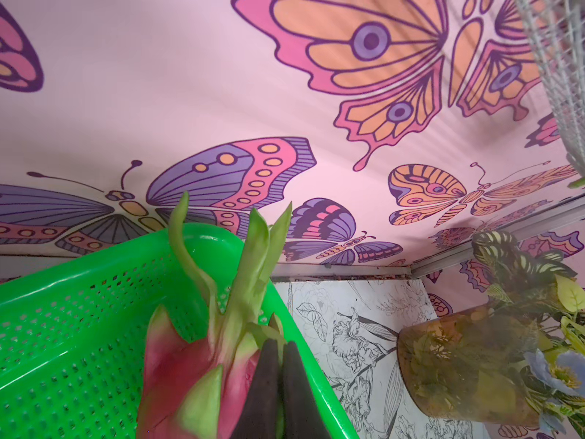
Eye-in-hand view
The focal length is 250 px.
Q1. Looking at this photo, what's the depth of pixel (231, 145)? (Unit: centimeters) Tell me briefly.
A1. In camera coordinates, pixel (231, 145) has a depth of 17.9 cm.

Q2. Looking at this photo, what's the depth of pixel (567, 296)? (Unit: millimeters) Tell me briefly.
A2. From where the picture was taken, pixel (567, 296) is about 349 mm away.

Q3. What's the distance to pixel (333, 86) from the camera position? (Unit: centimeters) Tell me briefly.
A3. Pixel (333, 86) appears at a camera distance of 16.2 cm.

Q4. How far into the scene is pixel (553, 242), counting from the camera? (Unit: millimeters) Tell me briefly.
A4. In this image, the depth of pixel (553, 242) is roughly 549 mm.

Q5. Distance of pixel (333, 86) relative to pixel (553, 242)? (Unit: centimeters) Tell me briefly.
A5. The actual distance between pixel (553, 242) and pixel (333, 86) is close to 66.3 cm.

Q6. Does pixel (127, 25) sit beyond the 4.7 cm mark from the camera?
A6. yes

